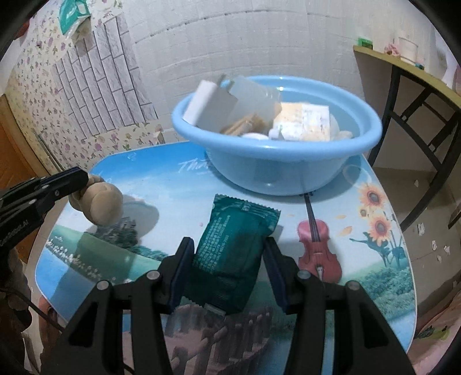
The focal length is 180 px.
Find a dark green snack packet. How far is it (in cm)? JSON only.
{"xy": [242, 213], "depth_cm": 11.4}
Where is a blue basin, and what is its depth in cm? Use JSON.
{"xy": [276, 172], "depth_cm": 14.7}
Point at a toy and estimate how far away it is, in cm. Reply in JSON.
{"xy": [100, 202], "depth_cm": 12.5}
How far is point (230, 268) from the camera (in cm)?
9.2
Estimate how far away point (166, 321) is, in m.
0.120
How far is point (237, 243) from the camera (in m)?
0.101
